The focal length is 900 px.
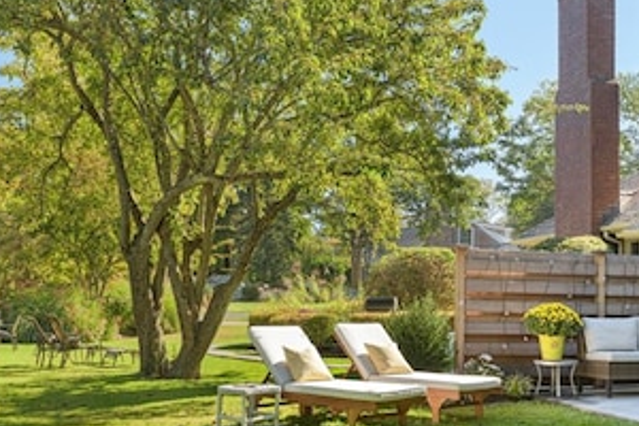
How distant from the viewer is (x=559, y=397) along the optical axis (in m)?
10.8

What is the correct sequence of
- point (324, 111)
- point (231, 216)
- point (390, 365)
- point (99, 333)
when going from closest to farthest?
point (390, 365), point (324, 111), point (99, 333), point (231, 216)

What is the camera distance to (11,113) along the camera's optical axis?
694 inches

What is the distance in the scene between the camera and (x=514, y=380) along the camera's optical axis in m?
11.0

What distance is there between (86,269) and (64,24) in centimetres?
918

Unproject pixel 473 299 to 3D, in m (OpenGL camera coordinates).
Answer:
(2.03, -1.13, -11.61)

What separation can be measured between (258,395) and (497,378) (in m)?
2.97

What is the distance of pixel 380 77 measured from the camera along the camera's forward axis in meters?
12.6

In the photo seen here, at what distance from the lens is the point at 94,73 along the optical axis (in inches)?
599

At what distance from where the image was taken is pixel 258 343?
9.66 m

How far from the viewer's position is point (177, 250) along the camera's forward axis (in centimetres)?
1692

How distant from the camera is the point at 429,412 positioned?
9895mm

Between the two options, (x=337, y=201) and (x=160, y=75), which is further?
(x=337, y=201)

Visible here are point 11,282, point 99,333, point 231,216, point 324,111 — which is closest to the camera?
point 324,111

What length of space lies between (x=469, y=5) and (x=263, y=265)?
32.1 metres

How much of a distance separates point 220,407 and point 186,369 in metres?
5.61

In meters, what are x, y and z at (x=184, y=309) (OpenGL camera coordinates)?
(-2.11, -1.54, -14.77)

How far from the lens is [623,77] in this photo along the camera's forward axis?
141 ft

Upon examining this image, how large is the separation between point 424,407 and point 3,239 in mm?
15157

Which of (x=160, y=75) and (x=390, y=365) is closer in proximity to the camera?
(x=390, y=365)

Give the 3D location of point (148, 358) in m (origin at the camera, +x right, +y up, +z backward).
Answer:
(-2.62, -2.27, -14.57)

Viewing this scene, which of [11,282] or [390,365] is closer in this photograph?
[390,365]

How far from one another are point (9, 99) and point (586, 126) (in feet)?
37.7
